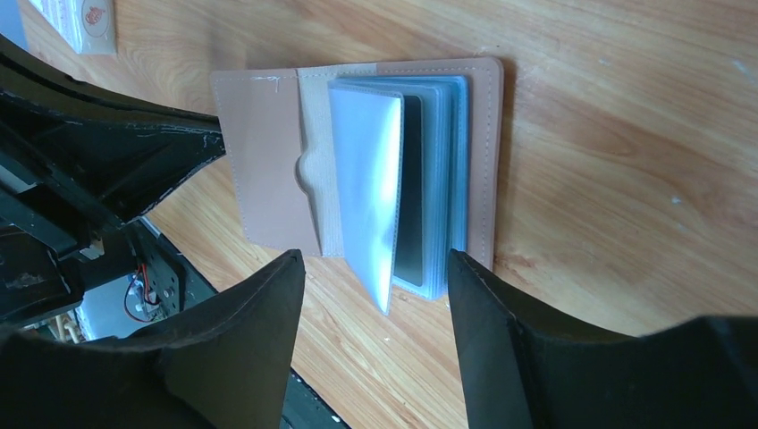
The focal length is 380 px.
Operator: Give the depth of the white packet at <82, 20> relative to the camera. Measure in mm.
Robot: 293
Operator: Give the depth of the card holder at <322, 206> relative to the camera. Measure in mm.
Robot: 206
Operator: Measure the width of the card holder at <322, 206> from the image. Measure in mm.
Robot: 104
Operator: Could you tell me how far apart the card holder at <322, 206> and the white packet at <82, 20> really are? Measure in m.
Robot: 0.260
